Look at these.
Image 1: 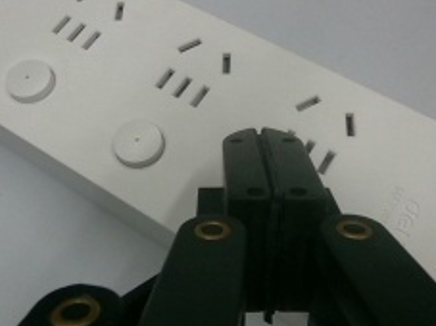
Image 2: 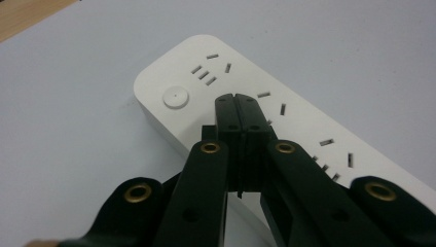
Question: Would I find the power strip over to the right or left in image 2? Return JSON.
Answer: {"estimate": "right"}

